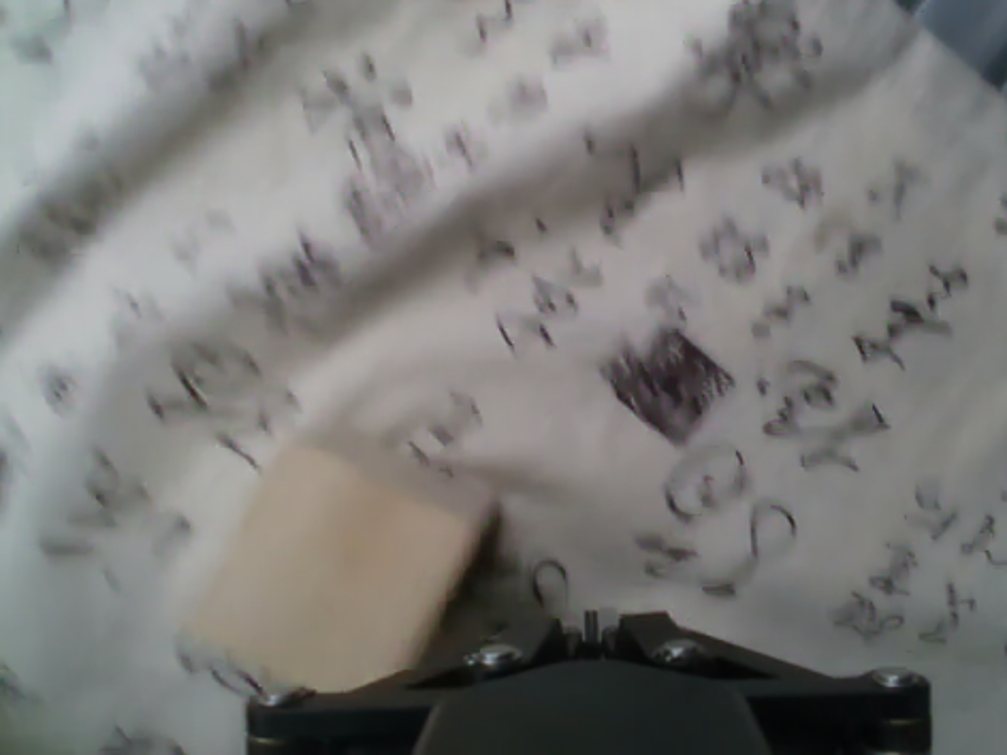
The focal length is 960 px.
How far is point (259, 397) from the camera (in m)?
0.310
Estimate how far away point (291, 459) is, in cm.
25.7
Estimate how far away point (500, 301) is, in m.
0.314
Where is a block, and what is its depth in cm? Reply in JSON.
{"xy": [333, 574], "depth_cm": 25.7}
